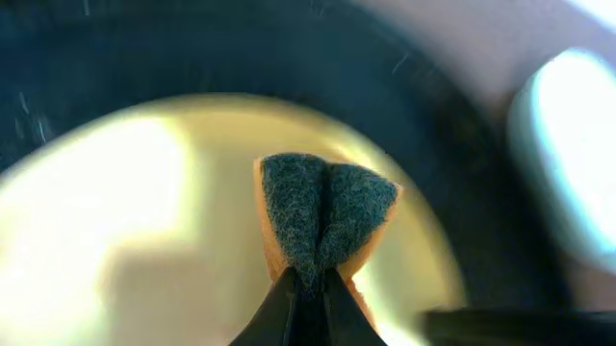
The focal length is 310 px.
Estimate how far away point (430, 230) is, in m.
0.179
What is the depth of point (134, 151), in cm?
12.3
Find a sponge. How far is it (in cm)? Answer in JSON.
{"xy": [325, 202], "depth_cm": 10.2}
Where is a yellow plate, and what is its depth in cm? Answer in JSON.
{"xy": [133, 269], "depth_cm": 11.2}
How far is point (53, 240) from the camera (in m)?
0.103
